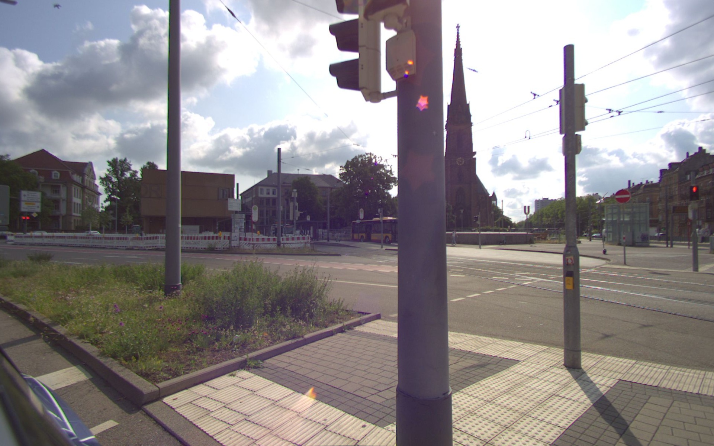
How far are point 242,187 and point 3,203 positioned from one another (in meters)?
29.6

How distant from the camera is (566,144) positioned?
1656 millimetres

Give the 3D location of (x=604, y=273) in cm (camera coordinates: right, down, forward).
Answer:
(858, 170, 1256)

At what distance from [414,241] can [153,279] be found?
3131cm

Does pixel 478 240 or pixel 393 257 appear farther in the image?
pixel 478 240

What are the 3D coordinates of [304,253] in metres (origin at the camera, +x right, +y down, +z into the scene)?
(-2.67, 1.77, 21.17)

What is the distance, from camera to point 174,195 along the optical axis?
124 feet

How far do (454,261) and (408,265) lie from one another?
3.86 m

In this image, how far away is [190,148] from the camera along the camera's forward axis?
250 inches

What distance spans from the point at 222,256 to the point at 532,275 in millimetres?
14992

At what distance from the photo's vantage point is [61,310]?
565 centimetres

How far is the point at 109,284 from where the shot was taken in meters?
8.70

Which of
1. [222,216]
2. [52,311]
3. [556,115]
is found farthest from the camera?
[222,216]

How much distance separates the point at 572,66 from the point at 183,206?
40.9 m

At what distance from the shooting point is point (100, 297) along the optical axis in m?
6.56

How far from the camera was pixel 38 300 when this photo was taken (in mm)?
6320

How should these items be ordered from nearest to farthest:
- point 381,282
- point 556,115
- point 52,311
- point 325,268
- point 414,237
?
point 556,115, point 52,311, point 381,282, point 325,268, point 414,237

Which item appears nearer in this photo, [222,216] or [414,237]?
[414,237]

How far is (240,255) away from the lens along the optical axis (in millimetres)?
20309

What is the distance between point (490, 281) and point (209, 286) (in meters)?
7.52

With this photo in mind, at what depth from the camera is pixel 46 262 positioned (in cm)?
1454

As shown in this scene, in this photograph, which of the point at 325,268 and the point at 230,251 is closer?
the point at 325,268

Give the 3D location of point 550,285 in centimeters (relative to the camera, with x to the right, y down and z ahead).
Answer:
(522, 163, 973)
